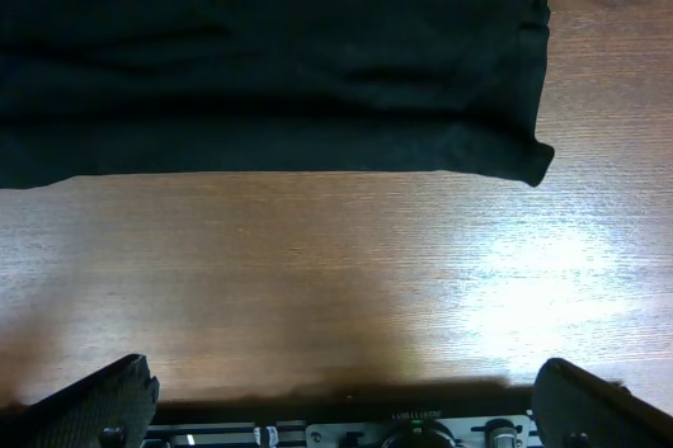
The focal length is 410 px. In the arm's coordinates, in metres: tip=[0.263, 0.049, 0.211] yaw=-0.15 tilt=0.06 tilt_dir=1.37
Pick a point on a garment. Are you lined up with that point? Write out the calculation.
Garment: pixel (97, 86)
Going straight down, the gripper lands at: (344, 167)
Error right in the image ~ -0.166 m
Error up in the image ~ 0.054 m
Image right, in the arm's axes = (cos(yaw), sin(yaw)) = (cos(-0.15), sin(-0.15)) = (0.989, -0.149)
Image up, in the arm's axes = (-sin(yaw), cos(yaw)) = (0.149, 0.989)
Move = error right * image right + error up * image up = -0.166 * (0.989, -0.149) + 0.054 * (0.149, 0.989) = (-0.156, 0.078) m
Target = tip + move = (0.263, 0.049) + (-0.156, 0.078) = (0.107, 0.127) m
Distance to move = sqrt((-0.156)**2 + 0.078**2) = 0.174 m
Lined up (within 0.02 m)? 0.174 >= 0.02, so no
